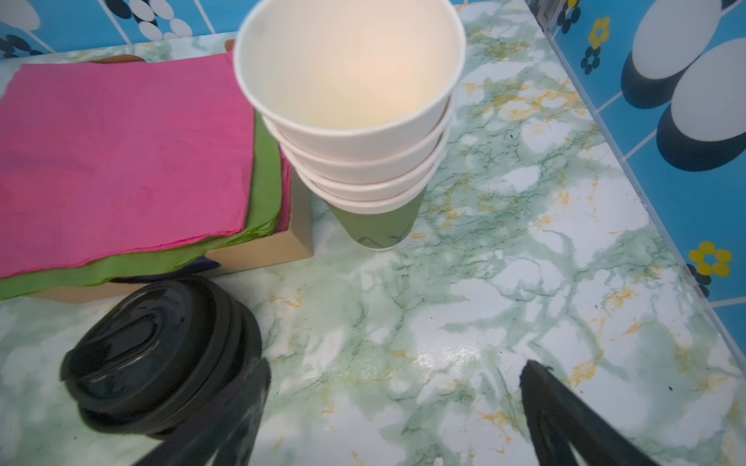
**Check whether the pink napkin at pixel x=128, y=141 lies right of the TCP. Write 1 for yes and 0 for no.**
0

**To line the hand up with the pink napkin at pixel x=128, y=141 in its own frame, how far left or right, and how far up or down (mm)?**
The gripper should go 215 mm to the left and 49 mm up.

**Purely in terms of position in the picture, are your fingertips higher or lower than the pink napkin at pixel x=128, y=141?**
The fingertips are lower in the picture.

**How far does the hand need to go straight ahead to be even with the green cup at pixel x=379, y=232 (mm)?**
It's 94 mm.

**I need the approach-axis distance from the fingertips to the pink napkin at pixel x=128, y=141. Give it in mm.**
160 mm along the approach axis.

